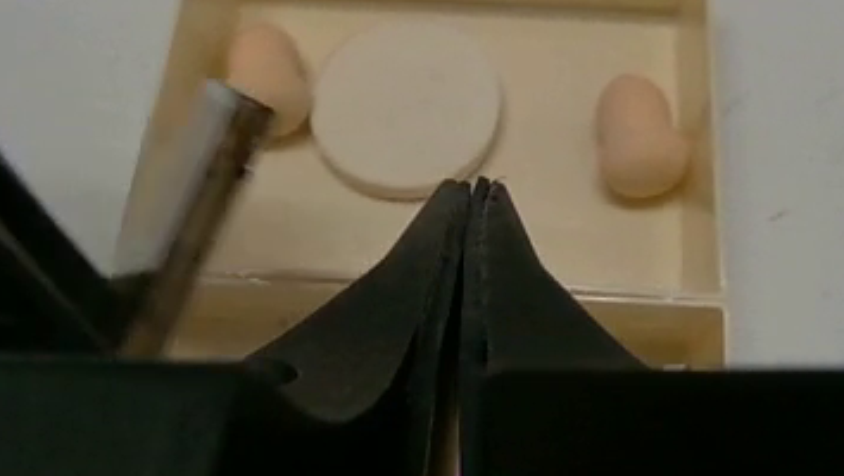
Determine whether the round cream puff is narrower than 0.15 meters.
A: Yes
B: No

A

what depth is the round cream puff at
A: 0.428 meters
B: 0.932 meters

A

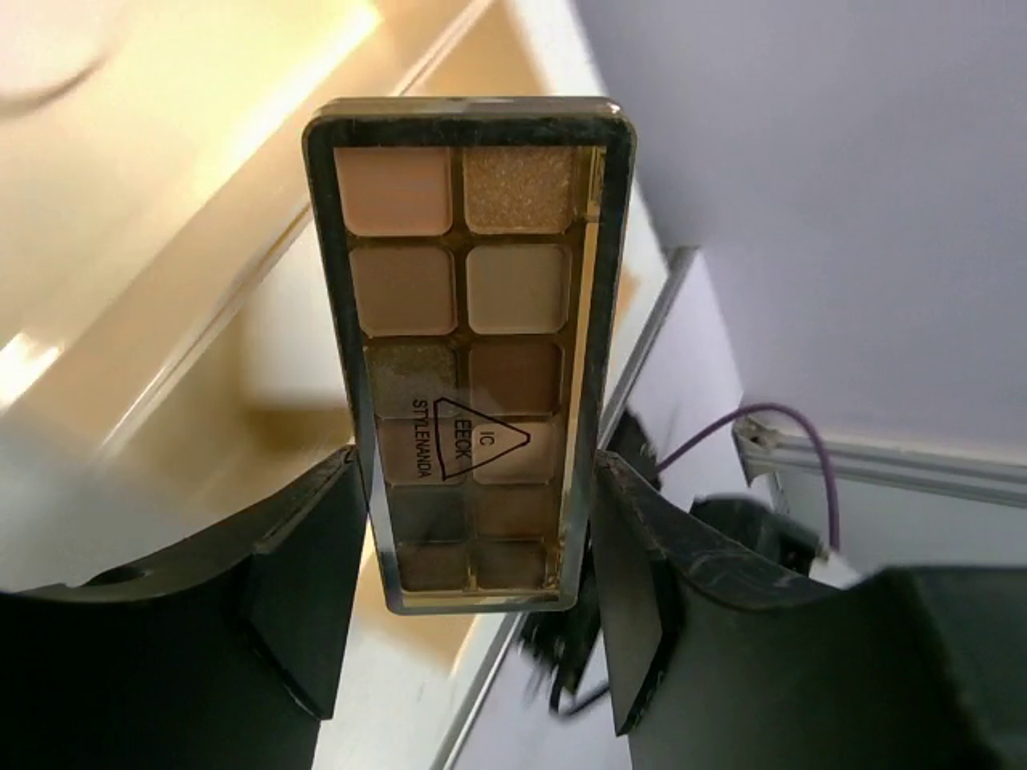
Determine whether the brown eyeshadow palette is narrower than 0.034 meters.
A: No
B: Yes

A

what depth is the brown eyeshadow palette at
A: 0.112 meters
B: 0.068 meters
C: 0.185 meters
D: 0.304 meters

A

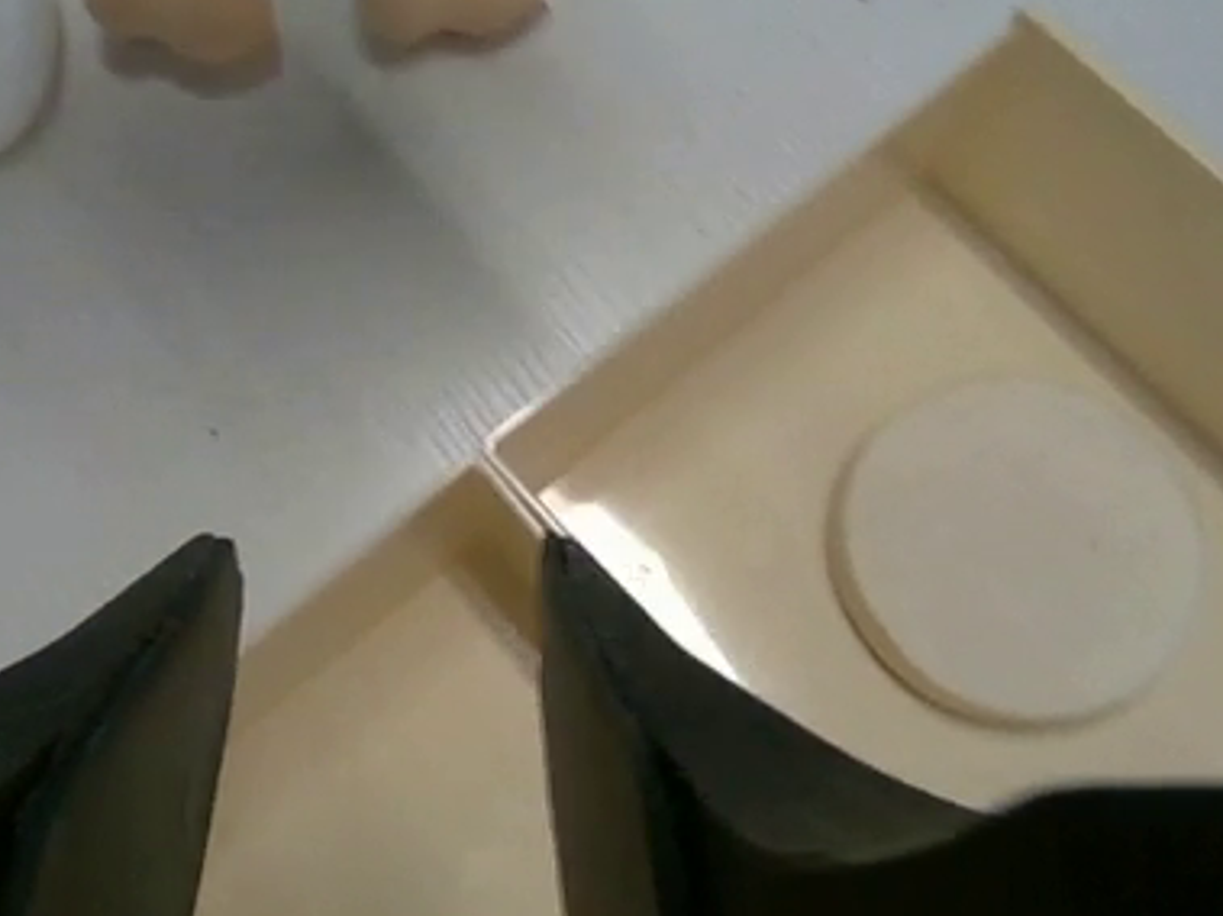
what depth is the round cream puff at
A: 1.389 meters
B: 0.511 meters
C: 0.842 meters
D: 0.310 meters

D

